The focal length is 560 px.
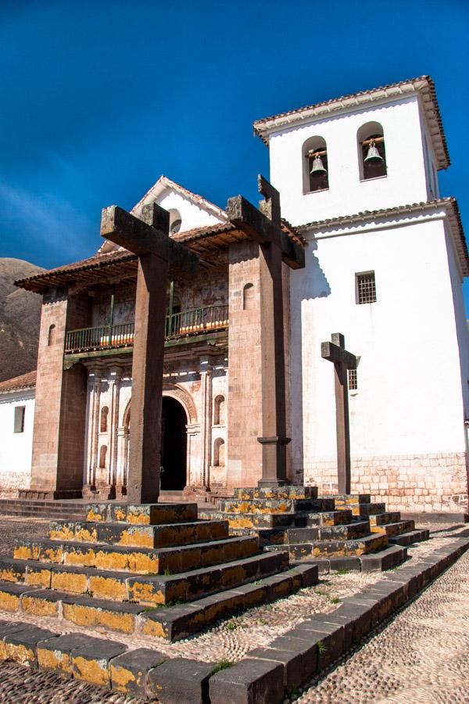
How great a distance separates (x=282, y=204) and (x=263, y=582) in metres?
13.6

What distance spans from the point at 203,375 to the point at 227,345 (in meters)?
1.20

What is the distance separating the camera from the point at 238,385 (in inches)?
551

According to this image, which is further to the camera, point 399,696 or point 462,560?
point 462,560

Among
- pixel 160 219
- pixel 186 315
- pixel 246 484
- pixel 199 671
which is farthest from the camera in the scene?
pixel 186 315

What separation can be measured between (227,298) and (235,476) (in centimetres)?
523

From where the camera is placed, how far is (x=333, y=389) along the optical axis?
14.1m

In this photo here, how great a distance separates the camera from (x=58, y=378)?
1745 centimetres

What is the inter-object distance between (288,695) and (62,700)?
3.57 ft

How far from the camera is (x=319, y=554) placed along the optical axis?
20.1ft

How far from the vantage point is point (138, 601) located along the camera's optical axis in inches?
141

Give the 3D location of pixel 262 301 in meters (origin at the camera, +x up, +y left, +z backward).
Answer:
(0.69, -0.38, -7.66)

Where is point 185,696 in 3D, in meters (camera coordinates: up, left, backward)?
(-1.57, 0.22, -2.57)

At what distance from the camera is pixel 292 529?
20.2 feet

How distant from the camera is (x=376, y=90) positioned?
50.2 ft

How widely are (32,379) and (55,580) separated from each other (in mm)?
16824

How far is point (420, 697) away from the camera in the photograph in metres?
2.77

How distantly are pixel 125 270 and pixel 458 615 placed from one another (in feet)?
45.5

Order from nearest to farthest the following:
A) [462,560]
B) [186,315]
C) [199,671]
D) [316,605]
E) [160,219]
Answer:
[199,671]
[316,605]
[160,219]
[462,560]
[186,315]

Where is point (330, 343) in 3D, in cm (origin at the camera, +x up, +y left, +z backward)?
(15, -162, -952)

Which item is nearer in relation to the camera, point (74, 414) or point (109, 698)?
point (109, 698)

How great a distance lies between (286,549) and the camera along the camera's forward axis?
5898 mm

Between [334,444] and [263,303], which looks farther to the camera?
[334,444]
